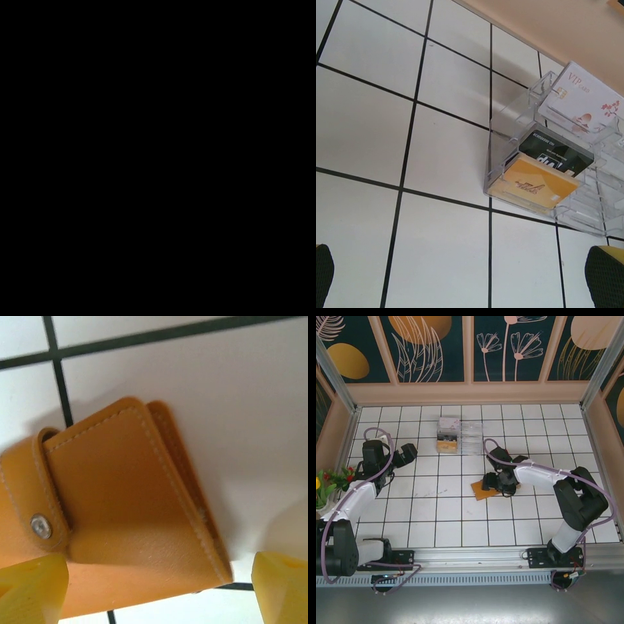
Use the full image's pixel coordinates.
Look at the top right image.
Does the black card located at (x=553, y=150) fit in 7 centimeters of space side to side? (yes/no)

yes

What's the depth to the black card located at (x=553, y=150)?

about 26.6 centimeters

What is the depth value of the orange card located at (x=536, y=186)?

about 28.1 centimeters

